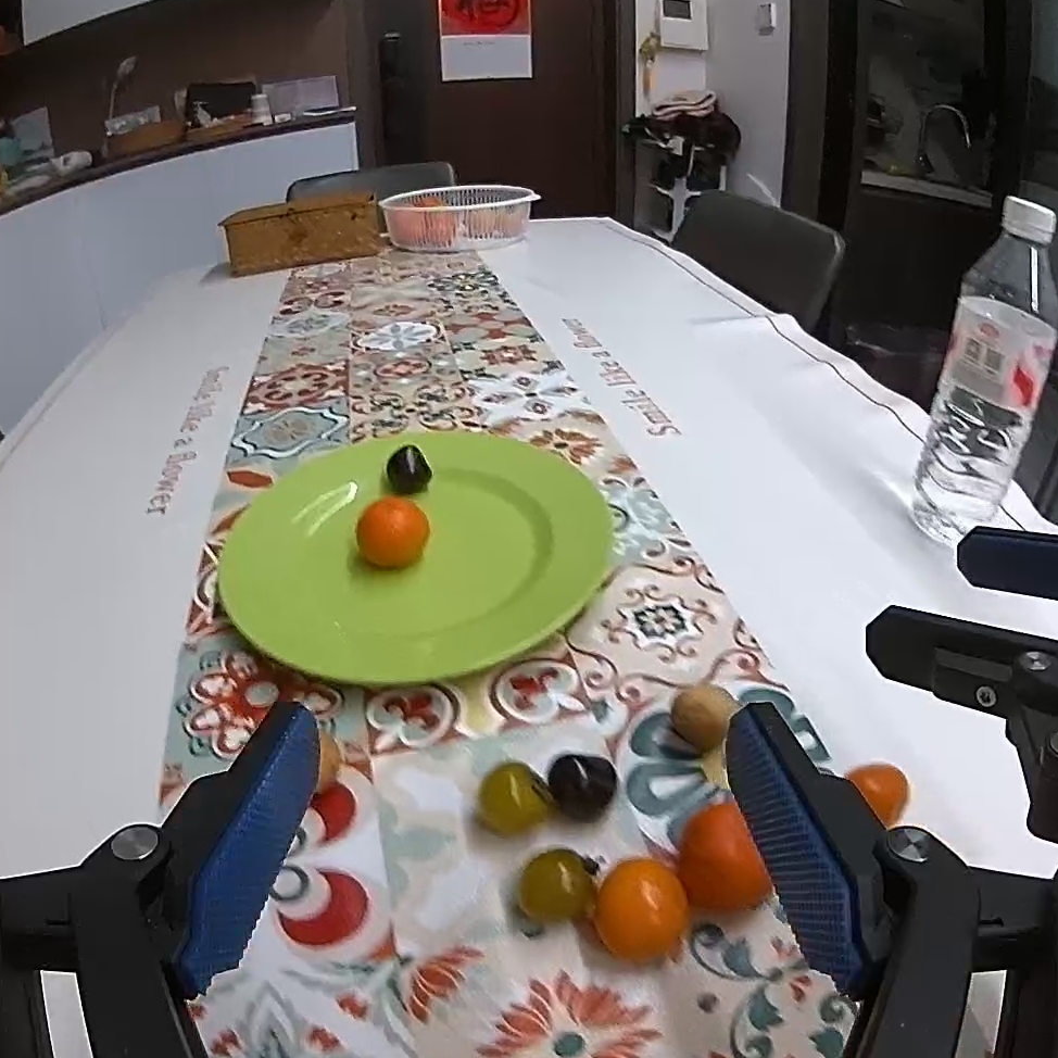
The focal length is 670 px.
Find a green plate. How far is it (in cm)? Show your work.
Position in the image: (488, 581)
Edges: (218, 578), (614, 538)
Size in pixels = √((614 - 218)² + (578 - 538)²) = 398 px
Actual size ≈ 21.4 cm
Depth = focal length · actual size / size in pixels = 670 · 21.4 / 398 = 36.0 cm
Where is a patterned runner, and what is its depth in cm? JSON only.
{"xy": [423, 364], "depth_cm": 60.5}
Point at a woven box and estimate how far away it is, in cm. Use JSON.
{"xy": [300, 234], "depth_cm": 94.8}
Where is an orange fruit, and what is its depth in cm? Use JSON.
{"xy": [392, 532], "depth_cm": 34.6}
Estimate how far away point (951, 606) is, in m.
0.328
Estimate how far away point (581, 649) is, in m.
0.317
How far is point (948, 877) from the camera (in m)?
0.062
